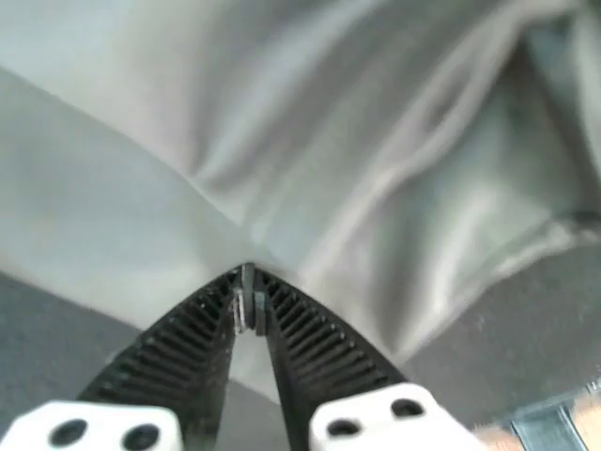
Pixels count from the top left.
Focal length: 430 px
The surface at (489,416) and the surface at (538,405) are 22 mm apart.
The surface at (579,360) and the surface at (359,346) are 130 mm apart.
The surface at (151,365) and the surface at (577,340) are 164 mm apart.
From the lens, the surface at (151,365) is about 95 mm away.
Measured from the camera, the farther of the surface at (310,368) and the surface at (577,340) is the surface at (577,340).
